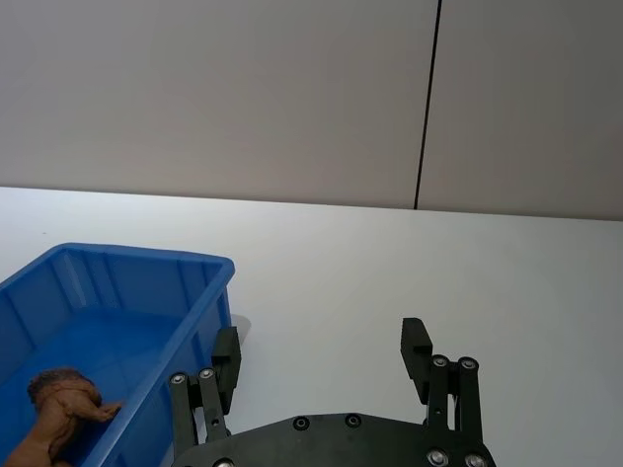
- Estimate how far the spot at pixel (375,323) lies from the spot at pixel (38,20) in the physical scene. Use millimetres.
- 572 millimetres
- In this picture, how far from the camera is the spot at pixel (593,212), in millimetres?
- 537 millimetres
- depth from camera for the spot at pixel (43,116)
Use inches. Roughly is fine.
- 23 inches
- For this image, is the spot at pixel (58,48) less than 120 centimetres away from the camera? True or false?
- true
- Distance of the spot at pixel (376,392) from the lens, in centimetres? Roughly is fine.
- 30 centimetres
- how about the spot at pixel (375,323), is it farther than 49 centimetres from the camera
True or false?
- false
